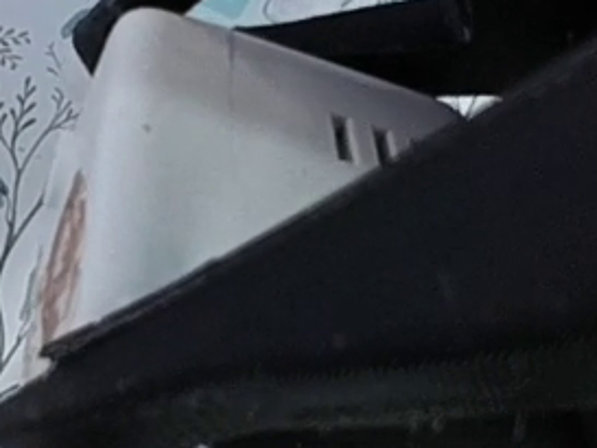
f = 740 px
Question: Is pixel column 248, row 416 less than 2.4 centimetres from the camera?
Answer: No.

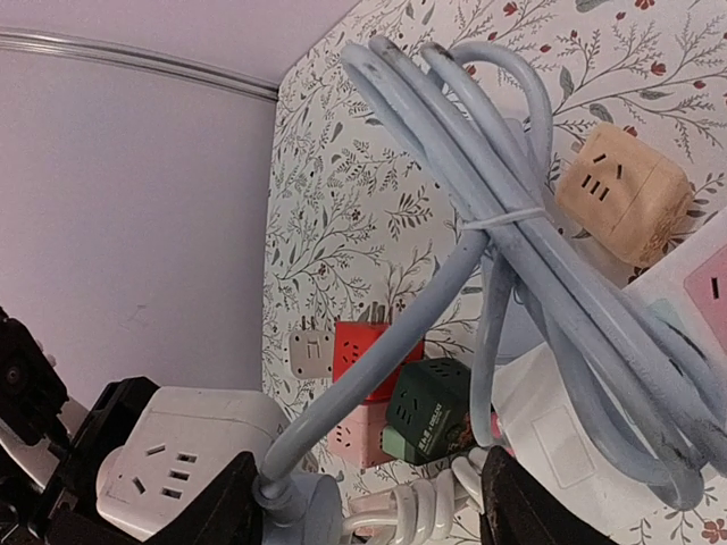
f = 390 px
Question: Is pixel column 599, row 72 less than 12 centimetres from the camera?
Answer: No.

